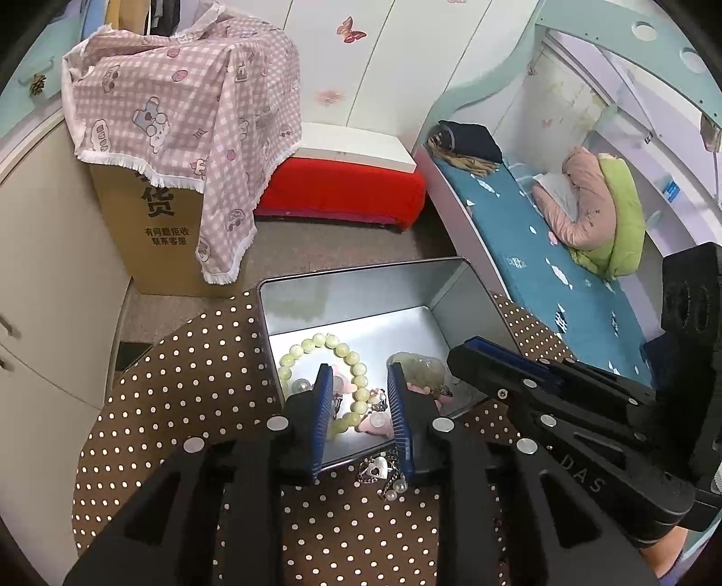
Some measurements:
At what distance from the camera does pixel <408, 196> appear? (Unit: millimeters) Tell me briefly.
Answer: Relative to the camera, pixel <408, 196> sits at a depth of 1188 mm.
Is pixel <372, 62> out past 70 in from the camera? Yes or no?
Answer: No.
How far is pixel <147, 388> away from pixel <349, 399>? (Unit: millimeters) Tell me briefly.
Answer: The actual distance between pixel <147, 388> and pixel <349, 399> is close to 141 mm.
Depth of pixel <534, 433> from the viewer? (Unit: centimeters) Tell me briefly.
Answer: Pixel <534, 433> sits 8.0 cm from the camera.
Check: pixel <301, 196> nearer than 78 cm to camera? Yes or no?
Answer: No.
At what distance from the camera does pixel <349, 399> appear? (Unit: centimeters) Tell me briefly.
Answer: From the viewpoint of this photo, pixel <349, 399> is 17.8 cm away.
